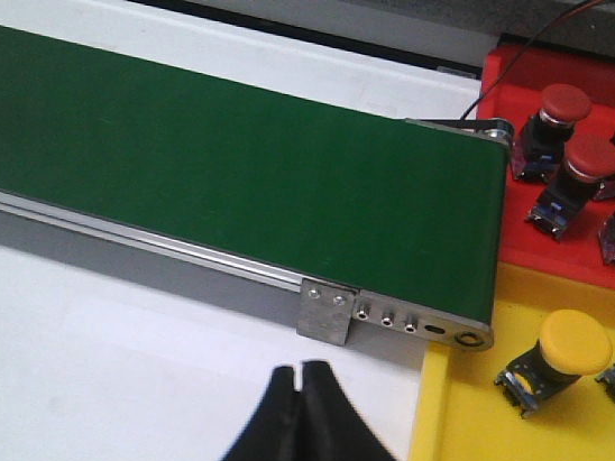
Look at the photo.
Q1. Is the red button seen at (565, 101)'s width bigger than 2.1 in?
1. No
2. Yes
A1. 1

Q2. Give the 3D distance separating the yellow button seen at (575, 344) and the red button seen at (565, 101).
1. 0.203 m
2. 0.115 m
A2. 1

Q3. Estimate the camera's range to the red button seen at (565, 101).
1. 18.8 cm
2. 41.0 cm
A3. 2

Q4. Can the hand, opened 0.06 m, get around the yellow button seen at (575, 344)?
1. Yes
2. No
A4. 1

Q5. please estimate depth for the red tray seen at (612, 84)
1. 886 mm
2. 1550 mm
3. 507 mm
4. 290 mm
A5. 3

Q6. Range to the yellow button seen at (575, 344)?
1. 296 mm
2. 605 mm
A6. 1

